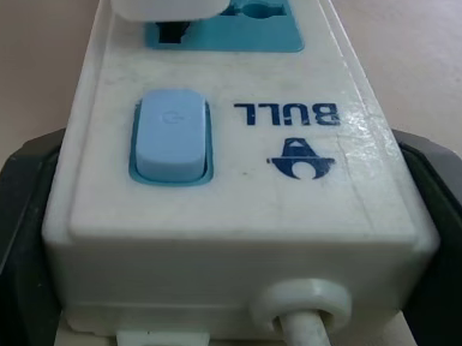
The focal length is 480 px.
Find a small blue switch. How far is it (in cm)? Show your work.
Location: (169, 139)
Edges: (136, 136), (207, 136)
Size in the image = 207 - 136 = 71 px
Physical size ≈ 1.1 cm
Distance = focal length × physical size / size in the image = 480 × 1.1 / 71 = 7.4 cm
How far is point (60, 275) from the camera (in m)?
0.07
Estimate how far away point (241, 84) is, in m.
0.09
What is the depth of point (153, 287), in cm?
7.4
